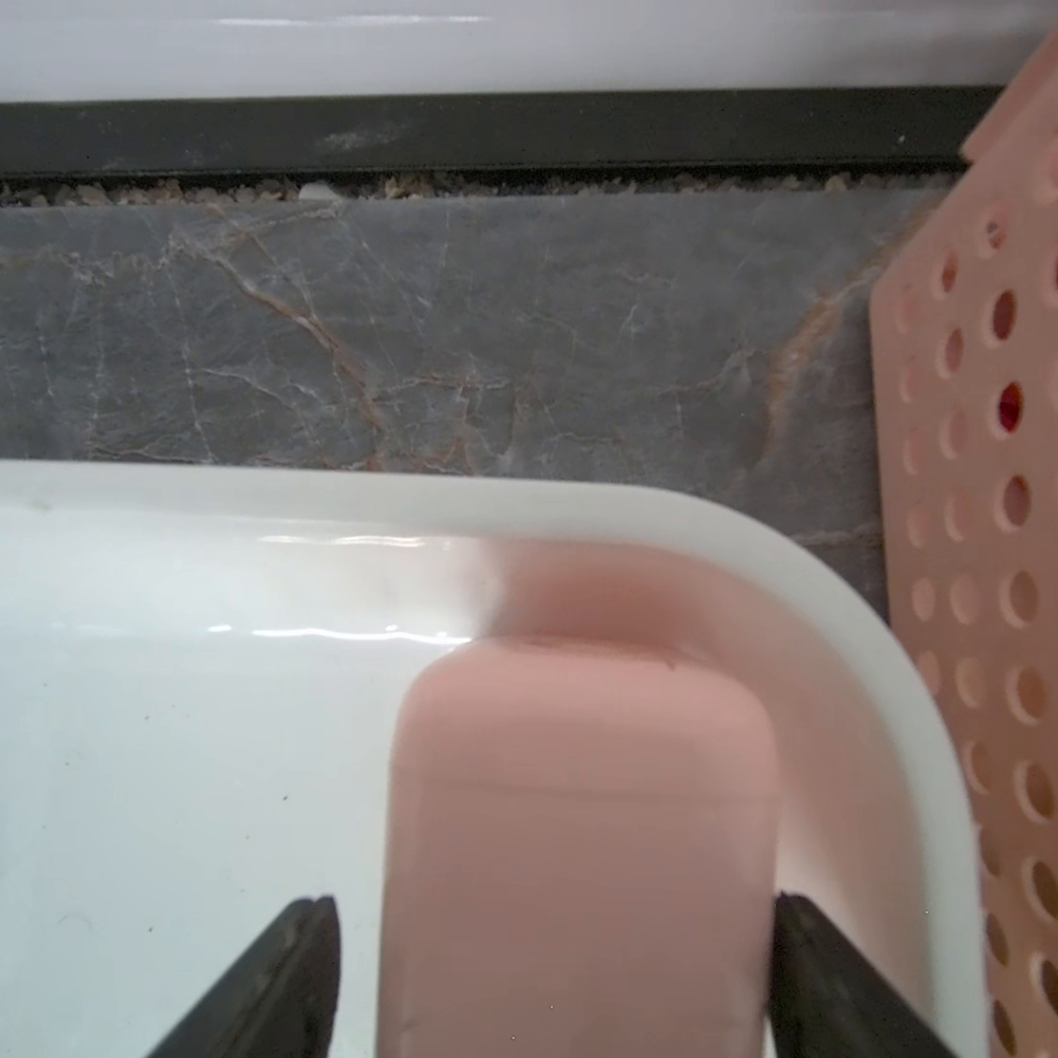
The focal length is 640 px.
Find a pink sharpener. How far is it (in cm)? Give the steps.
Location: (573, 869)
Endpoints: (384, 884), (772, 908)
Size in the image = √((772 − 384)² + (908 − 884)²) = 389 px
Physical size ≈ 5.0 cm
Depth = focal length × physical size ÷ size in the image = 640 × 5.0 ÷ 389 = 8.2 cm
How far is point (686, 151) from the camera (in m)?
0.19
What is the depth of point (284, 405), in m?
0.17
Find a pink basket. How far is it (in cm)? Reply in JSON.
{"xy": [1036, 611], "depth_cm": 10.4}
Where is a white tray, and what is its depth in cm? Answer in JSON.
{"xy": [152, 484], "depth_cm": 9.4}
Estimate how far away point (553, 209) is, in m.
0.17
